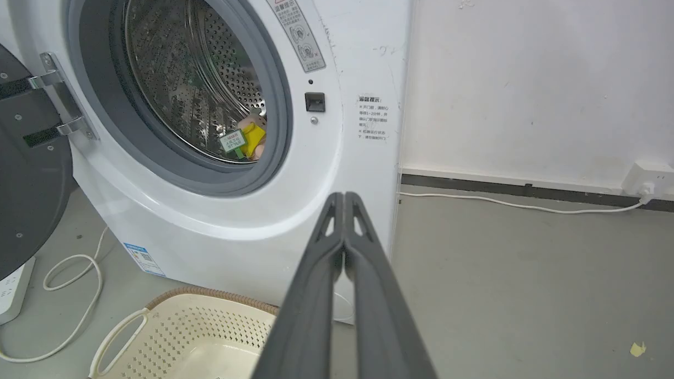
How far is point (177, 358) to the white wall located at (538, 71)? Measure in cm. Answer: Approx. 104.0 cm
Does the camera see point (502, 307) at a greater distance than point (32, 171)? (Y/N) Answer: Y
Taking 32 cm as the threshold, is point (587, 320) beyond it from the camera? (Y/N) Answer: Y
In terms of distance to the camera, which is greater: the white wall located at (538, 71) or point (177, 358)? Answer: The white wall located at (538, 71)
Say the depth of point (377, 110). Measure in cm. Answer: Approx. 26.9 cm
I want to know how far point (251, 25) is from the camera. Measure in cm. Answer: Approx. 27.0 cm
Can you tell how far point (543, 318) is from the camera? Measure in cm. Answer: Approx. 55.9 cm
